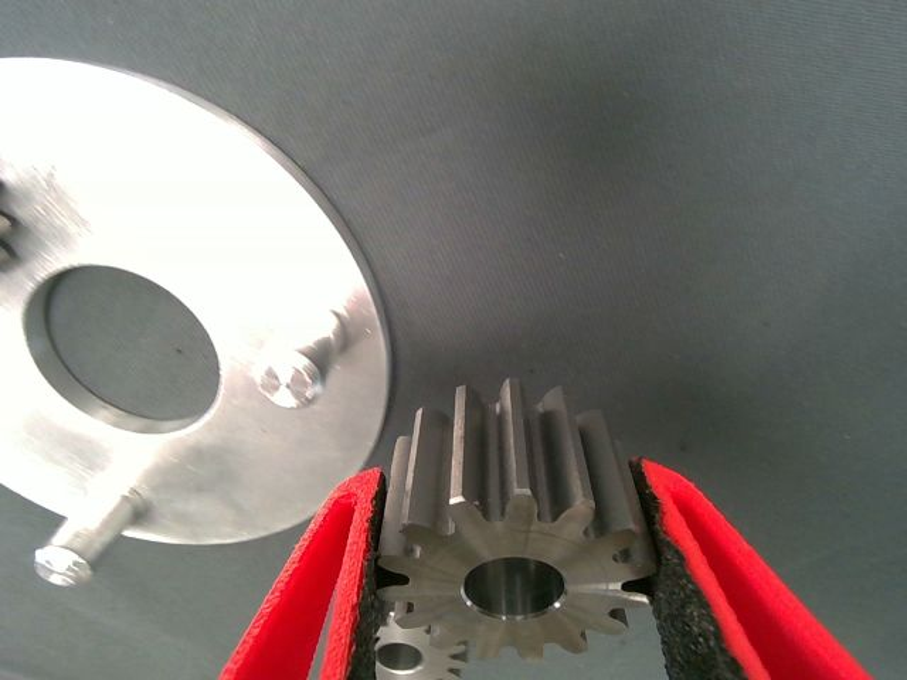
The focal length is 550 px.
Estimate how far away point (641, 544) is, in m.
0.079
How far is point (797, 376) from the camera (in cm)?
14.5
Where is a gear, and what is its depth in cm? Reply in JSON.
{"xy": [515, 534], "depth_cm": 7.5}
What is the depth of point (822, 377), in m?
0.145
